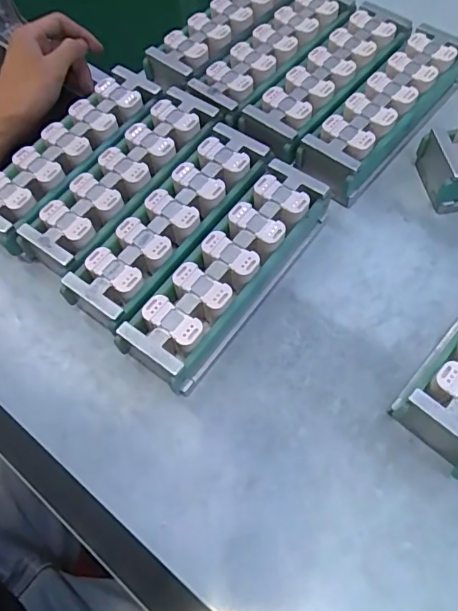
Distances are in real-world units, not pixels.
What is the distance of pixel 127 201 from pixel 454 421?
0.282 m

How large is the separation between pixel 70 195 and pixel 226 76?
0.594ft

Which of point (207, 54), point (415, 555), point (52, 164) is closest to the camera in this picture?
point (415, 555)

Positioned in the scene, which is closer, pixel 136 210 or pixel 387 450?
pixel 387 450

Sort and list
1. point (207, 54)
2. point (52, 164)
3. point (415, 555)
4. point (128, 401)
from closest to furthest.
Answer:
point (415, 555)
point (128, 401)
point (52, 164)
point (207, 54)

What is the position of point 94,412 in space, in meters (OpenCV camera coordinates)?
(-0.098, 0.078, 0.350)

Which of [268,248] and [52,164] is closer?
[268,248]

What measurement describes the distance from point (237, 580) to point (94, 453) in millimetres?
126

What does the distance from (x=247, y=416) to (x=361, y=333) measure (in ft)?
0.355

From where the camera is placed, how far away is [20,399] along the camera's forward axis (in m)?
0.354

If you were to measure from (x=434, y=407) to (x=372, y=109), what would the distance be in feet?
0.845

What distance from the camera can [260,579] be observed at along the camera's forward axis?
0.299 m

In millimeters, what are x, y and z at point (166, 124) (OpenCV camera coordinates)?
(-54, -154, 410)

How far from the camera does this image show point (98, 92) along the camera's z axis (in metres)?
0.436

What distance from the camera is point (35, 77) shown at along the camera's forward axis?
0.463 meters

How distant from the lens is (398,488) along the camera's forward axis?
1.045 feet

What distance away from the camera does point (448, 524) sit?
1.008 ft

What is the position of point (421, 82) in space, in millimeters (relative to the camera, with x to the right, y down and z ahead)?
(170, -197, 425)

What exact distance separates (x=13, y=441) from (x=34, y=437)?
0.084ft

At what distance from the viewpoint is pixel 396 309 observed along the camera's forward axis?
37.3 cm

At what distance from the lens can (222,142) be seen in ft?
1.308

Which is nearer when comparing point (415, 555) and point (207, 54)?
point (415, 555)

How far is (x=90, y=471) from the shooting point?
1.086ft
